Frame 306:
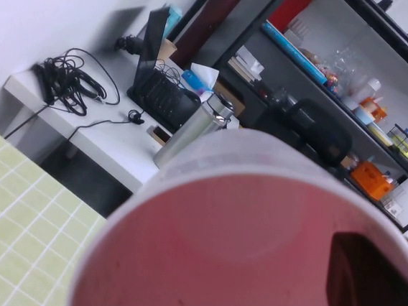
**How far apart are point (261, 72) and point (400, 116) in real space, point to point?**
Approx. 82cm.

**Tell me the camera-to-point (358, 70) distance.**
Approx. 247cm.

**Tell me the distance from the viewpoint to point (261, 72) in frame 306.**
Approx. 257cm.

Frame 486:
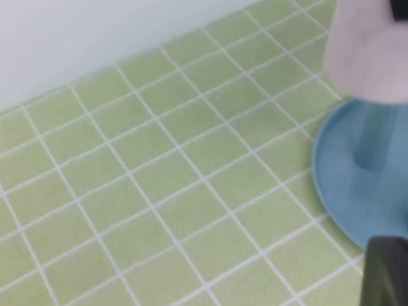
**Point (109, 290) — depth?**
Approx. 49cm.

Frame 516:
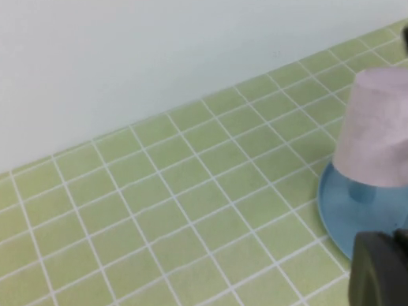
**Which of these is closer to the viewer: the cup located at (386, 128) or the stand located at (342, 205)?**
The cup.

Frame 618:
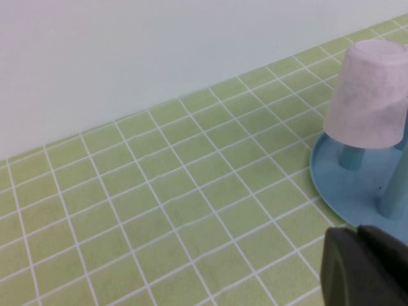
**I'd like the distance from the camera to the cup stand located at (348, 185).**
Approx. 48cm.

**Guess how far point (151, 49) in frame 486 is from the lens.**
Approx. 69cm.

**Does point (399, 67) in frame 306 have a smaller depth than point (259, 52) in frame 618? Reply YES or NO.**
NO.

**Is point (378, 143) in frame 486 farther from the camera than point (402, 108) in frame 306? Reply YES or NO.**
NO.

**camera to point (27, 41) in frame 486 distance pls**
Approx. 59cm.

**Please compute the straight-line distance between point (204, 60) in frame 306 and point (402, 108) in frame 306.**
Approx. 114cm.

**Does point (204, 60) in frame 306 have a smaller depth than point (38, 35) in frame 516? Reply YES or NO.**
NO.

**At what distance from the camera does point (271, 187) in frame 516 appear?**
Approx. 58cm.

